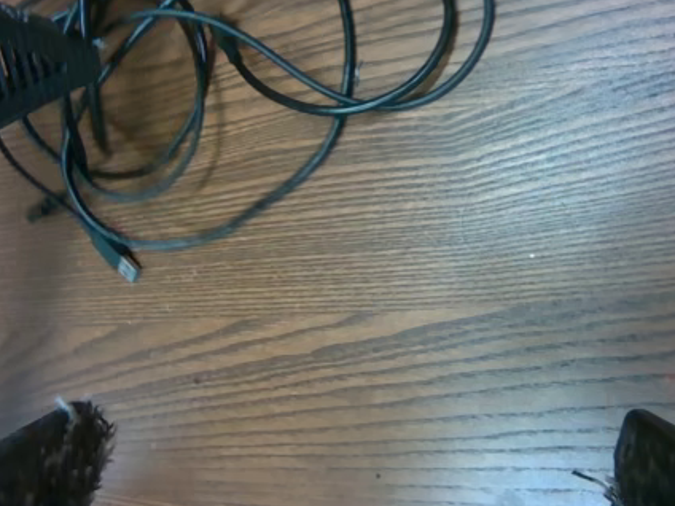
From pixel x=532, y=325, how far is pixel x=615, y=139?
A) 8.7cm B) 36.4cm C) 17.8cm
A)
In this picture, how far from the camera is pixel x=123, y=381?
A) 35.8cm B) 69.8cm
A)
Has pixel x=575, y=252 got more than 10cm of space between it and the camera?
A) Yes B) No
A)
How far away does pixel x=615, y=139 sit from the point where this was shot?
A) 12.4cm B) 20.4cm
B)
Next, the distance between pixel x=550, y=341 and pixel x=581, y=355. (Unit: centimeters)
1.4cm
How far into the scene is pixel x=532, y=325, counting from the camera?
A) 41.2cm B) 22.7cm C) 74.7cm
B)
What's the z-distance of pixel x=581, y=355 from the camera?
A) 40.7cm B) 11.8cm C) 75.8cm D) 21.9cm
D)
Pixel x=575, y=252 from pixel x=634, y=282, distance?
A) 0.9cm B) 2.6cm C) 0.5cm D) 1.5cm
B)
